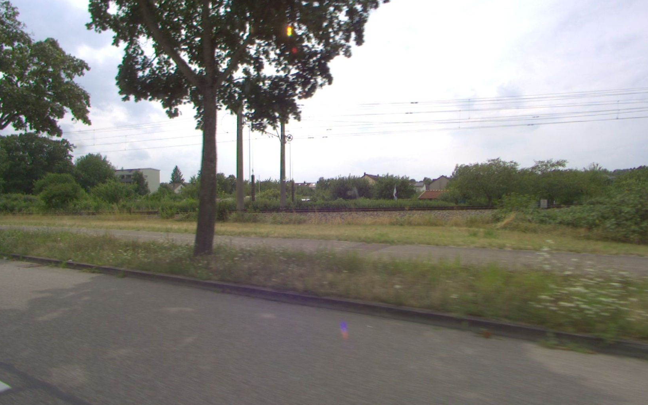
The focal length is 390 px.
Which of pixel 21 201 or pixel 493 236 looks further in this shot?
pixel 21 201

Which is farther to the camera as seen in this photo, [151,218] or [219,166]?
[151,218]

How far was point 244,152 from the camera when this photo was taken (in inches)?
983

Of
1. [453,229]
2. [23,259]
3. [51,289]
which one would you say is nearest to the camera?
[51,289]

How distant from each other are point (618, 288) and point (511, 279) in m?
1.31

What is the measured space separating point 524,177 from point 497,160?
3.21 m

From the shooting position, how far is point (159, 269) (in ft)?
26.6

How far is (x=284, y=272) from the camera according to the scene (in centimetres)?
720

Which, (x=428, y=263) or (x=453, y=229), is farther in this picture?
(x=453, y=229)

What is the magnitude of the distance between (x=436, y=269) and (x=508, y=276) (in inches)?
72.1

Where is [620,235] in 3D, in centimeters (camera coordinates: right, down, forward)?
(1113, 118, 1476)

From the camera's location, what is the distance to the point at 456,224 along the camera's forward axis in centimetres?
2059

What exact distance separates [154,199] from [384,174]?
28429 mm

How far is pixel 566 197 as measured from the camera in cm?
3767

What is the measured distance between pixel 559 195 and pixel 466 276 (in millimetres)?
38034

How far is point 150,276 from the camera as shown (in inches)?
315

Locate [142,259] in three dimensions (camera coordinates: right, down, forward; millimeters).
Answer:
(-4294, 1307, 9165)

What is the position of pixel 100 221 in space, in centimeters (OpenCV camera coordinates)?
(-1457, 120, 2527)

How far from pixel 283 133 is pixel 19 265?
24.6m

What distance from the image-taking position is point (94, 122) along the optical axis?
18214 mm

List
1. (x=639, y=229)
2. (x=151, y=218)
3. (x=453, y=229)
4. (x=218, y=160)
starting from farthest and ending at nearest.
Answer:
(x=151, y=218), (x=453, y=229), (x=639, y=229), (x=218, y=160)

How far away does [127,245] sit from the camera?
1240cm

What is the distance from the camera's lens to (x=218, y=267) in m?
7.62
